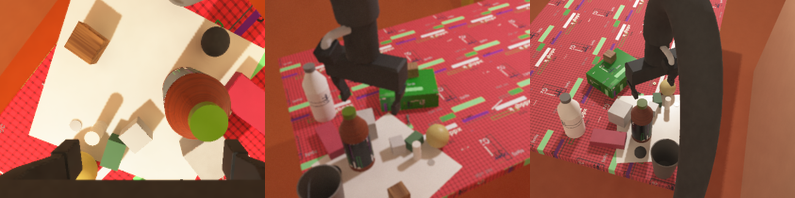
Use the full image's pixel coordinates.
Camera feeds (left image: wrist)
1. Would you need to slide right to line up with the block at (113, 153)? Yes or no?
no
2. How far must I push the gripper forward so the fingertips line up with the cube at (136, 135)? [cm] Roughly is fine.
15 centimetres
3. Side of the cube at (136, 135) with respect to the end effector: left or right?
left
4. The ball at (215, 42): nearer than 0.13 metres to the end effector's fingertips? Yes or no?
no
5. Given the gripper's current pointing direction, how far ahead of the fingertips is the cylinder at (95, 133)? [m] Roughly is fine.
0.13 metres
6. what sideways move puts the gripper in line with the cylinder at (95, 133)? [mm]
left 82 millimetres
